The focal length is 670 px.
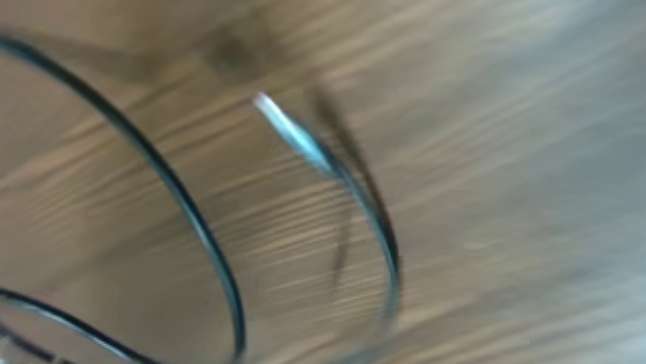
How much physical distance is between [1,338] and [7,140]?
0.646ft

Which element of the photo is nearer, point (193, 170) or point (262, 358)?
point (193, 170)

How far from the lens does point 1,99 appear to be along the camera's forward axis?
17.22 inches

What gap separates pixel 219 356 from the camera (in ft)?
1.360

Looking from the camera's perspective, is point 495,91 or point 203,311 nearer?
point 495,91

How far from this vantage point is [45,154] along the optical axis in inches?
17.01

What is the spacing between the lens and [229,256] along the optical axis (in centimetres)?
37.4

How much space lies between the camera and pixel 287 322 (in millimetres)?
369

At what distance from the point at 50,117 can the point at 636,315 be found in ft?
1.126

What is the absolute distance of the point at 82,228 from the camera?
44.1 centimetres

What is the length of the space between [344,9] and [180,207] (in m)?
0.162

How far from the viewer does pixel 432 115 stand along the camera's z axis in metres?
0.272

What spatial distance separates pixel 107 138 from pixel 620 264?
0.284 meters

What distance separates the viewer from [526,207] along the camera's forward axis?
264 millimetres

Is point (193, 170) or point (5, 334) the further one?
point (5, 334)

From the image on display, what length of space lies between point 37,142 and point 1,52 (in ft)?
0.189

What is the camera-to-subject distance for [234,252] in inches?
14.63

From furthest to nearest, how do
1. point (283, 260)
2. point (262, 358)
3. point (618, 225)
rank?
1. point (262, 358)
2. point (283, 260)
3. point (618, 225)

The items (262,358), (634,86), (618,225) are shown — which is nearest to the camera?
(634,86)

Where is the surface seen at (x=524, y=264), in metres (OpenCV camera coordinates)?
(0.085, 0.035, 0.274)

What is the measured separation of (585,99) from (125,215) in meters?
0.281

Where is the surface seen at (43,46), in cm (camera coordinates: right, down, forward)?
(-15.7, -7.8, 39.3)

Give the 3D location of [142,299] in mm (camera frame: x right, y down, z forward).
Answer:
(-113, 74, 435)
